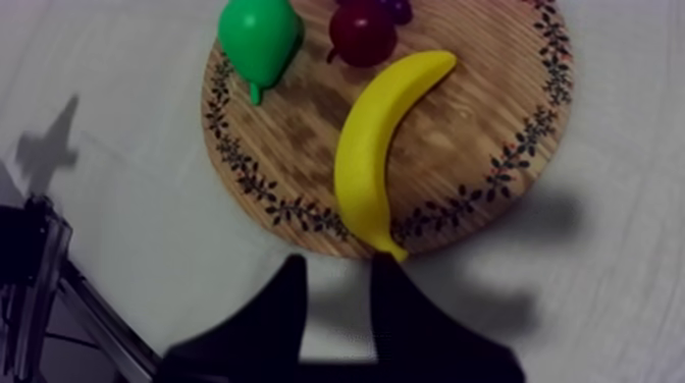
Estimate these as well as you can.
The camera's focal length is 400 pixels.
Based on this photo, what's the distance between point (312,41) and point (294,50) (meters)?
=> ~0.017 m
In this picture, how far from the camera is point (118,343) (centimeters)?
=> I'd say 32.5 cm.
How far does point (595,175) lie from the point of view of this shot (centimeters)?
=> Close to 23.6 cm.
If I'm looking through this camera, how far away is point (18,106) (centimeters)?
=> Somewhere near 47.2 cm.
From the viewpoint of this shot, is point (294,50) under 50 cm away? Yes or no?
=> yes
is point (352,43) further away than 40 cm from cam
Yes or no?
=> no
